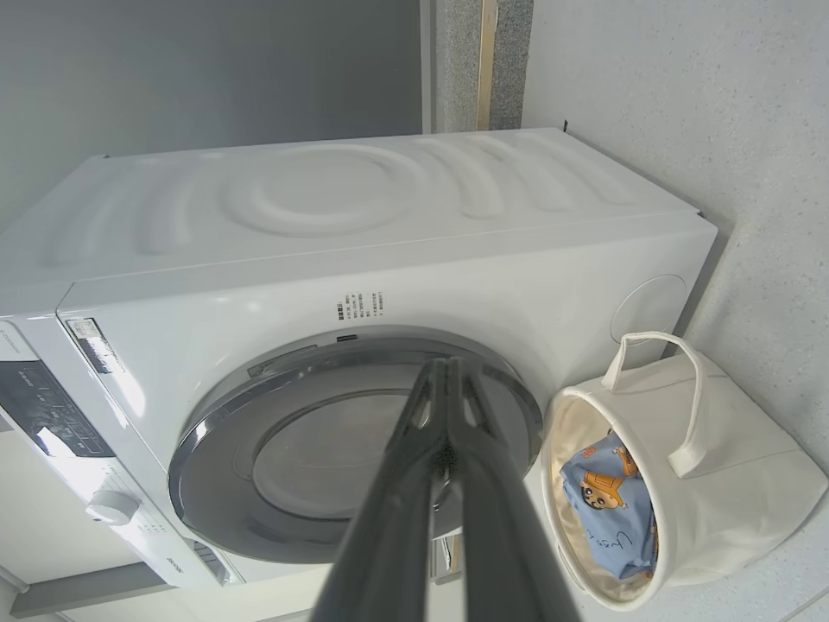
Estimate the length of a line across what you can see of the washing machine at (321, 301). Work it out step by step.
Real span: about 84.7 cm
Opposite edges: (86, 509), (516, 130)
Span in the image = sqrt((516 - 86)^2 + (509 - 130)^2) = 573 px
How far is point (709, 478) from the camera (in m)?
0.42
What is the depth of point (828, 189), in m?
0.41
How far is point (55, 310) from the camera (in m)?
0.36
